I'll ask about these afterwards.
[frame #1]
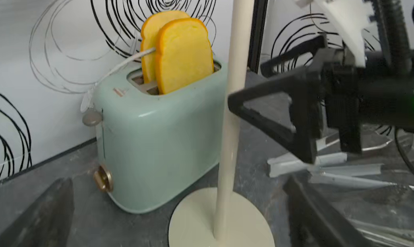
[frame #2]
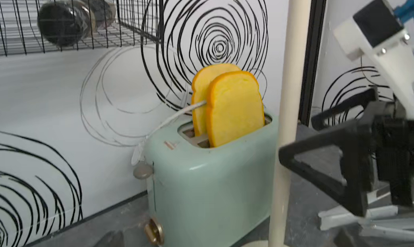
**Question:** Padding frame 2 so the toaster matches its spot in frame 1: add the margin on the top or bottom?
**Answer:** Bottom

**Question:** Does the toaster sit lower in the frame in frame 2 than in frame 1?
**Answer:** Yes

